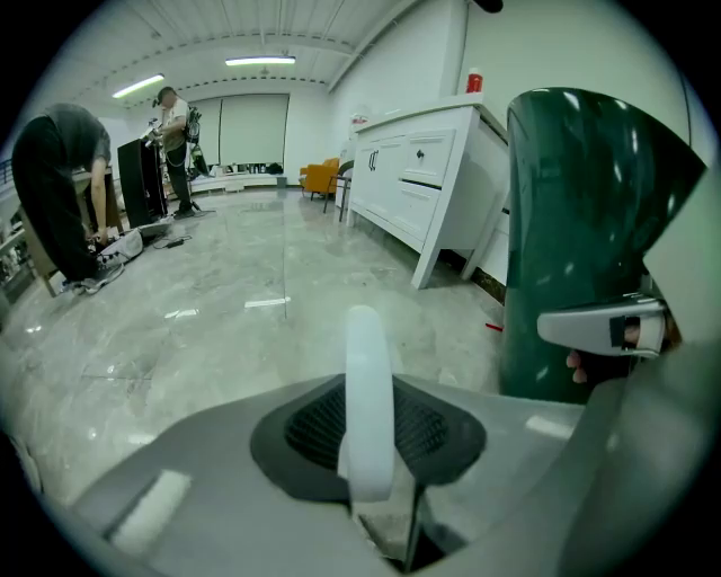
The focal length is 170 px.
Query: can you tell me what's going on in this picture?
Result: it's a fisheye view from a gripper in a bright room with a shiny tiled floor, where a big dark green object is on the right, a white cabinet stands behind it, and two people are busy on the left.
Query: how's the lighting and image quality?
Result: it's well lit by ceiling lights that reflect off the floor, with strong fisheye distortion, dark corners and a slight greenish tint.
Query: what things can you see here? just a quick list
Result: two people, white cabinet, orange chair, dark green object, ceiling lights, red item on the cabinet
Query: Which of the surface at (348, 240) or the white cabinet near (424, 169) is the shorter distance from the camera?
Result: white cabinet near (424, 169)
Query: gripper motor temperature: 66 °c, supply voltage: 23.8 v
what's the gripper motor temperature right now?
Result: the gripper motor is at 66 °c.
